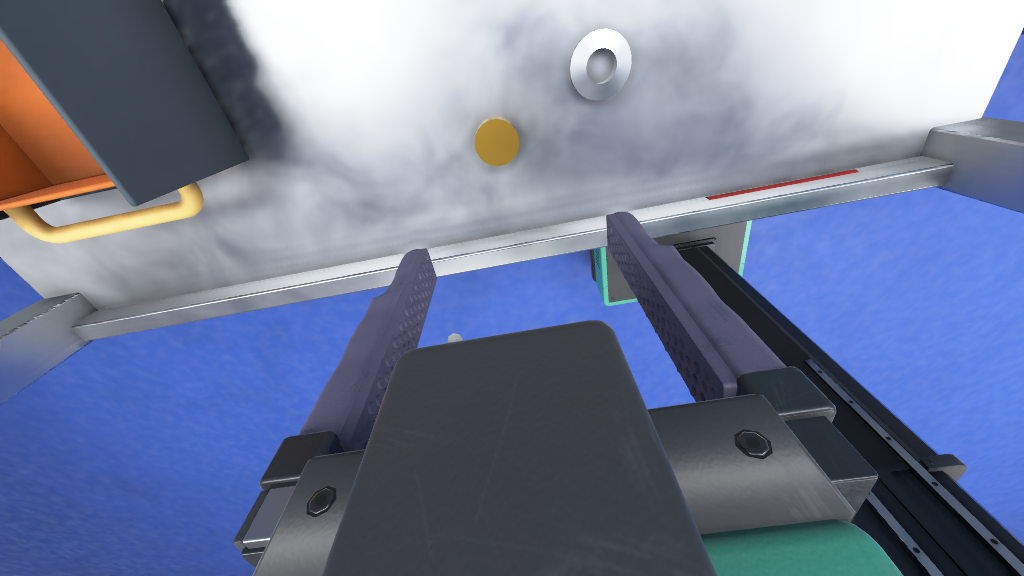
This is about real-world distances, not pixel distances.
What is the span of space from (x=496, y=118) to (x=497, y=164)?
27 mm

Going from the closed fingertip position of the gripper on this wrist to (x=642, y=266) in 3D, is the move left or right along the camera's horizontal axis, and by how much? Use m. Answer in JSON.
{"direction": "right", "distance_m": 0.040}

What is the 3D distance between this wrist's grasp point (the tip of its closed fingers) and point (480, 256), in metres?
0.094

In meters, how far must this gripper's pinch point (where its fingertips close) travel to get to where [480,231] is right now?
0.111

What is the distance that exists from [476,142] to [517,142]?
0.026 m

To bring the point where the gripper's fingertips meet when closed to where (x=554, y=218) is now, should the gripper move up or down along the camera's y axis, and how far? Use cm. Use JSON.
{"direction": "up", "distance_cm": 3.3}

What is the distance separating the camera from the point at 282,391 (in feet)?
5.138

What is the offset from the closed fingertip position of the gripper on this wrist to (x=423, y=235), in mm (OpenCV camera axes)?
(-69, -21, 105)

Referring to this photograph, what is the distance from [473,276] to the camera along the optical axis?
4.233ft

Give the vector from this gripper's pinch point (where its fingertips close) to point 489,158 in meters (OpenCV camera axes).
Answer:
(-0.017, -0.064, 0.065)

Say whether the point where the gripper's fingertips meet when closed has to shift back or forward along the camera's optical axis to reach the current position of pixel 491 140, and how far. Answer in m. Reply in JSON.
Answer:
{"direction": "forward", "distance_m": 0.060}

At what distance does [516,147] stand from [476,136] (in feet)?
0.084

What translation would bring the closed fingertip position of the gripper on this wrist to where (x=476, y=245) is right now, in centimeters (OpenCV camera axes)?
(-2.9, -1.2, 9.8)

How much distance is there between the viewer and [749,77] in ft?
0.734

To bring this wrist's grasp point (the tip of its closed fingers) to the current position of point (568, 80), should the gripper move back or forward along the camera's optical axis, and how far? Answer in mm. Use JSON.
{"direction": "forward", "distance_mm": 54}

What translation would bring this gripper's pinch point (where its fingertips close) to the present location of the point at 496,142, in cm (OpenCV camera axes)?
(-1.2, -7.3, 6.0)

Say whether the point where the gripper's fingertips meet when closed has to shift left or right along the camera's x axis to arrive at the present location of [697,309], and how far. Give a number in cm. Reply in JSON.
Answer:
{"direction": "right", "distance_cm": 4.6}

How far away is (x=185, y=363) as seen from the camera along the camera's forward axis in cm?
146.4

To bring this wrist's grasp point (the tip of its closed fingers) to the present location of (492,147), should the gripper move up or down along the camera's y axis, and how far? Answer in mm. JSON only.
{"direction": "up", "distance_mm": 70}

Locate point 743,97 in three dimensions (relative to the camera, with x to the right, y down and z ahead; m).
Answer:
(0.146, -0.120, 0.230)
